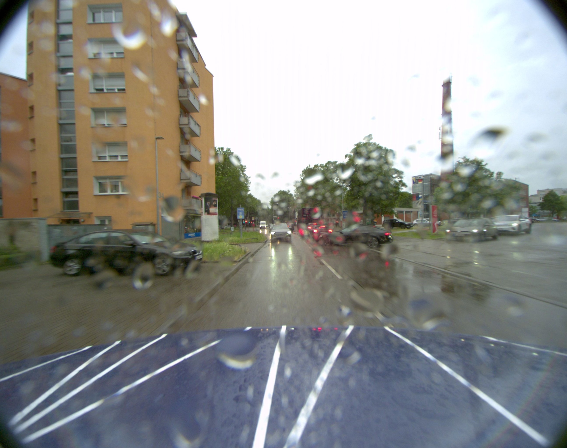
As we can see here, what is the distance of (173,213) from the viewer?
1938cm

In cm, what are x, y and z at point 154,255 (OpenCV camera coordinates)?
(-385, 86, 590)

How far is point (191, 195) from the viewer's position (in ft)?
72.7

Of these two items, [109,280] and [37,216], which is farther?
[37,216]

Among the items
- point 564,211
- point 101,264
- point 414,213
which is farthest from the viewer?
point 564,211

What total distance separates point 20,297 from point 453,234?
18558 millimetres

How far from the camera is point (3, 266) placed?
7275 millimetres

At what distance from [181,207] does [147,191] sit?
3.99 m

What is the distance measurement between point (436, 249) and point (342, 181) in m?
8.07

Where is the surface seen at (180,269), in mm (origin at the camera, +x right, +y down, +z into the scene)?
(-3184, 1332, 6104)

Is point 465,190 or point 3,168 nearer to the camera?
point 3,168

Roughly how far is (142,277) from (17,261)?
18.6ft

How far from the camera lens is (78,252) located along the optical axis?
19.6ft

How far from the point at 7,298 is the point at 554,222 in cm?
9080

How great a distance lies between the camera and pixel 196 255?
6.72 meters

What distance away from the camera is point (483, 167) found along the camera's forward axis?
23.5 metres

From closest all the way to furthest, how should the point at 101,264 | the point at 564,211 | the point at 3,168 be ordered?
the point at 101,264 < the point at 3,168 < the point at 564,211

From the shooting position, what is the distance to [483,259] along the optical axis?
7.89 metres

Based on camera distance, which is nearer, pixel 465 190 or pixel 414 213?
pixel 465 190

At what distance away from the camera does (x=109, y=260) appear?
5956 mm

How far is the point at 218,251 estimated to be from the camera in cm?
1029

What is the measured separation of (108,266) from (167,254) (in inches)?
69.2

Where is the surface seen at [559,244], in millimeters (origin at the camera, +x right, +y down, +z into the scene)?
(14981, 995, 10864)
